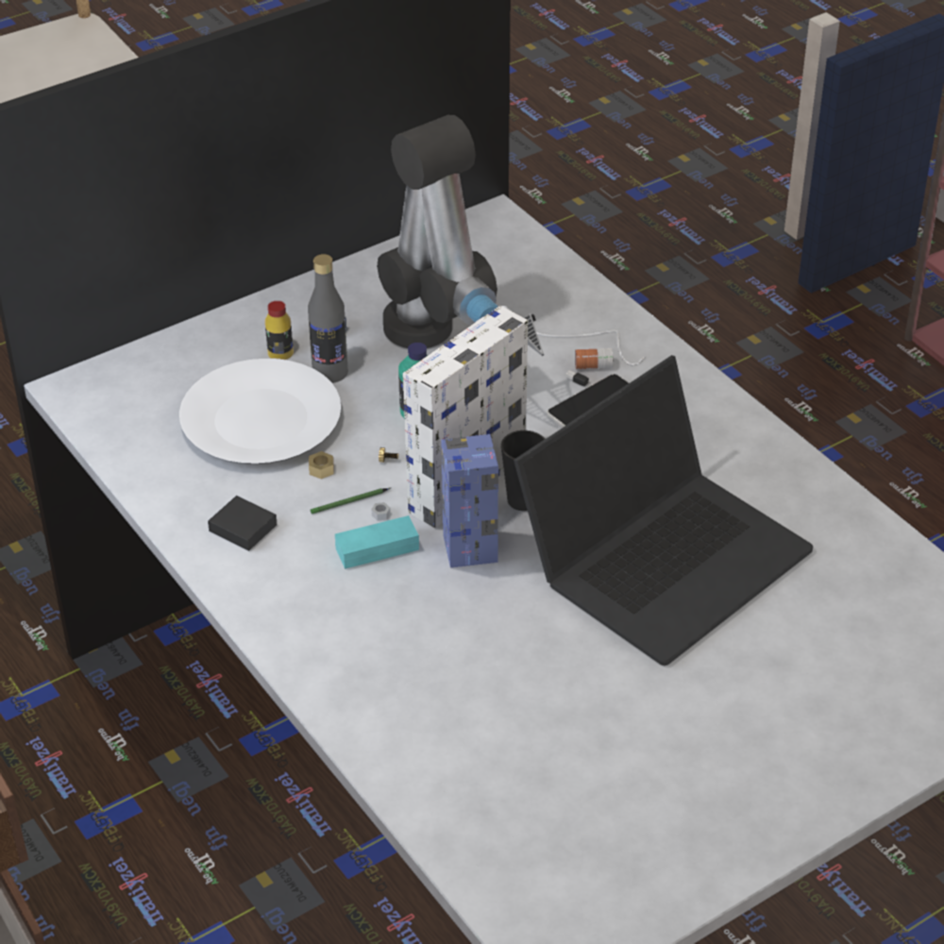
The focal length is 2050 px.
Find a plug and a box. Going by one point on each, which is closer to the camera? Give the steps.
Plug: at (578, 378), depth ≈ 338.8 cm
Box: at (470, 500), depth ≈ 299.1 cm
Comparison: 299.1 < 338.8
Answer: box
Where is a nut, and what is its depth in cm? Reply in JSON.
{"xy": [379, 514], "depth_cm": 314.7}
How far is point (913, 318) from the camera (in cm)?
450.6
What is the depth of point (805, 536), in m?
3.125
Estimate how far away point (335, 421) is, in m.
3.294
